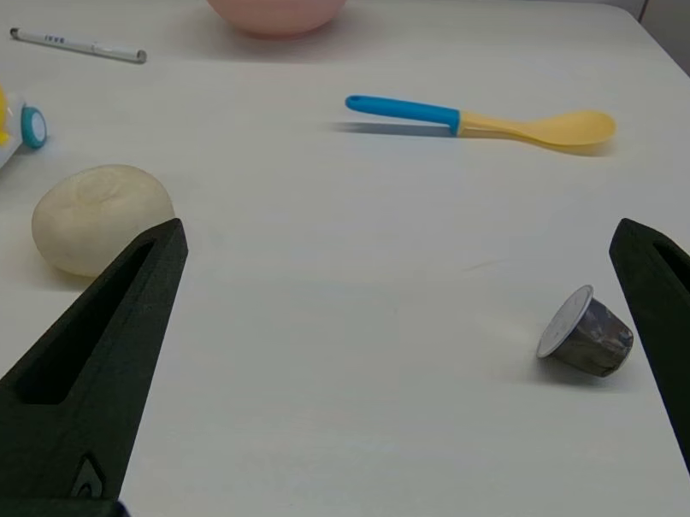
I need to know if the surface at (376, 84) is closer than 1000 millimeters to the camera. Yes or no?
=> yes
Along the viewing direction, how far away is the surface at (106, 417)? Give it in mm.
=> 88 millimeters
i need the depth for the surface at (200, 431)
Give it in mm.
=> 248 millimeters
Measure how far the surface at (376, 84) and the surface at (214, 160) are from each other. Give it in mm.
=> 165 millimeters
